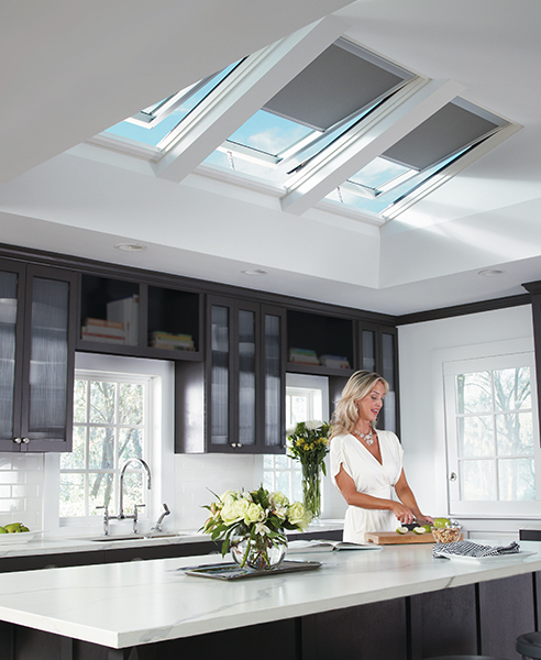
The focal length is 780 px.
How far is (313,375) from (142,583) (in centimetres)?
417

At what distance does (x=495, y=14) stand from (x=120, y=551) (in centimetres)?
323

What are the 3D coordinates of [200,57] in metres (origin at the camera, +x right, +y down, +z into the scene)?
(-0.22, -0.86, 2.46)

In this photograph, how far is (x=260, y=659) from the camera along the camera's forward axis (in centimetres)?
209

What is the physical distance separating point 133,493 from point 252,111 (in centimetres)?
268

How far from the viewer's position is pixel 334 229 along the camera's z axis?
5.21 meters

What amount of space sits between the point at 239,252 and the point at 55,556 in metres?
2.02

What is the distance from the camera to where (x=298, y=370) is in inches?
231

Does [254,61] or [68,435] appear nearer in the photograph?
[254,61]

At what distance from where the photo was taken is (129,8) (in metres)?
2.10

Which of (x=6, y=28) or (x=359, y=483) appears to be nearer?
(x=6, y=28)

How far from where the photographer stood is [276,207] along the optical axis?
15.9ft

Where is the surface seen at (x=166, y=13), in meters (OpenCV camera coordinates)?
(-0.29, -0.88, 2.17)

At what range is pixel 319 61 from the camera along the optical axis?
382 centimetres

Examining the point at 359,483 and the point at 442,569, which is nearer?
the point at 442,569

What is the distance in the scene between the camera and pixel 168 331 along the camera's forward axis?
509cm

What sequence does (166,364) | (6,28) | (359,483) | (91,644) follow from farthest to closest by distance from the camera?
(166,364), (359,483), (6,28), (91,644)

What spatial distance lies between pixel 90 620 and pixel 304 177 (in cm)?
349

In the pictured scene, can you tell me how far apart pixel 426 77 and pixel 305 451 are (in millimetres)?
2902

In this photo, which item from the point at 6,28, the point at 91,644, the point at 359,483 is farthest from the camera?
the point at 359,483

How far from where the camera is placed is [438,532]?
9.85 feet

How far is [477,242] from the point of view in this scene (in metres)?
5.02

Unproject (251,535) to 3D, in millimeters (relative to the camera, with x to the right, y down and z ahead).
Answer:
(-57, 612, 2328)
